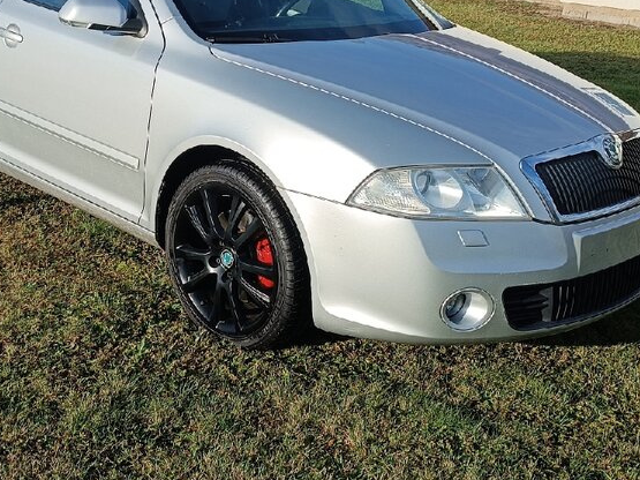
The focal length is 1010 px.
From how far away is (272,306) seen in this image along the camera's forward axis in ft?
11.8

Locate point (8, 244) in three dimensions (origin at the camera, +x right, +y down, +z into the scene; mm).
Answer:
(-1425, 21, 4524)

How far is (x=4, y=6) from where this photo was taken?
449cm

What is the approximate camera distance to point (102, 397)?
333 centimetres

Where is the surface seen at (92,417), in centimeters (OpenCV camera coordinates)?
(-73, 56, 321)

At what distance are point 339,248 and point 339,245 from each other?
1 cm

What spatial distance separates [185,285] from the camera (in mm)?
3853

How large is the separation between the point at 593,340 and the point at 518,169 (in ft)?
3.14

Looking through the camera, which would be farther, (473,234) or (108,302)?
(108,302)

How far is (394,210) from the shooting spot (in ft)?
10.8

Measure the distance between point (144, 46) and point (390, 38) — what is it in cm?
108

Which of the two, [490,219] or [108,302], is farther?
[108,302]

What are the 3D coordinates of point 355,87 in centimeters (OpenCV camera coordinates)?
(13, -55, 363)

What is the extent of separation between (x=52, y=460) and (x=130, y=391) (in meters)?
0.46

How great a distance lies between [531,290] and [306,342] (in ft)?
2.83

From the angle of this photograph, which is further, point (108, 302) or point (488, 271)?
point (108, 302)

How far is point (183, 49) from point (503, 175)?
4.34ft

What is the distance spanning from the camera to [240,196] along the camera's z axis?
11.8ft

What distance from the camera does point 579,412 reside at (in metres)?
3.51

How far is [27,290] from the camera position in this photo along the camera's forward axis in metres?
4.06

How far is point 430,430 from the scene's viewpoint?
131 inches
